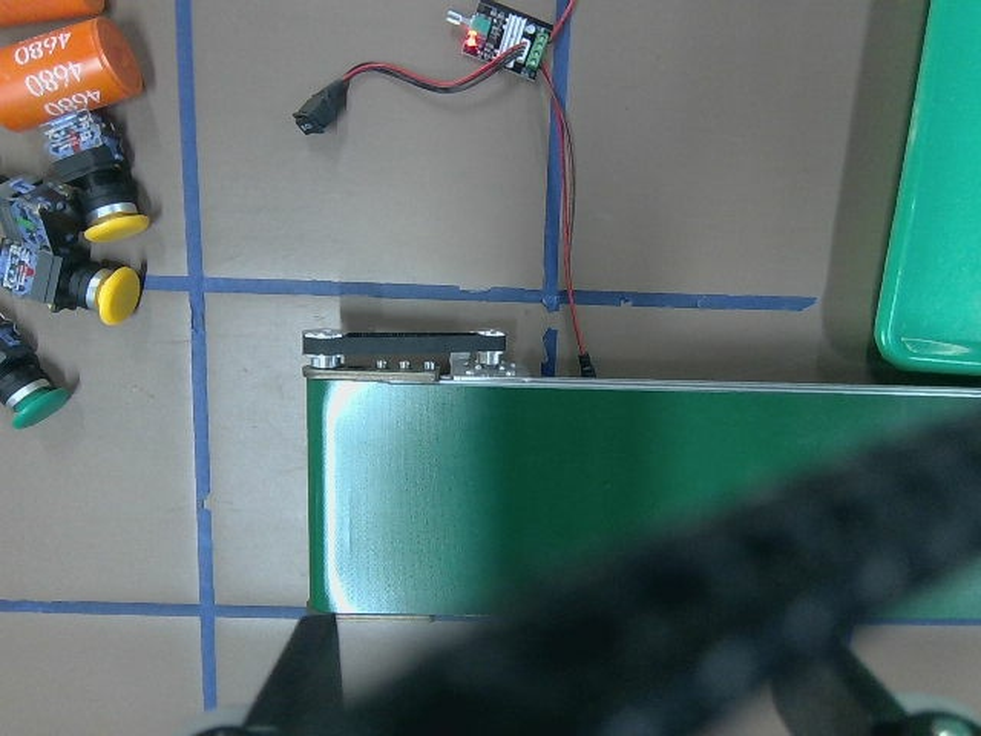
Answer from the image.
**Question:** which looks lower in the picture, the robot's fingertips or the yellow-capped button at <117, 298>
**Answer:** the robot's fingertips

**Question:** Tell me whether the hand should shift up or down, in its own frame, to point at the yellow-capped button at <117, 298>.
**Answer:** up

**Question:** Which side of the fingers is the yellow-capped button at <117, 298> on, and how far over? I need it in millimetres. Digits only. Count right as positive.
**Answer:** -256

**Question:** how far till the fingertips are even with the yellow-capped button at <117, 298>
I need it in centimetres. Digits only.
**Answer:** 30.2

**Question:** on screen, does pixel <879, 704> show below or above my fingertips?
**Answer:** below

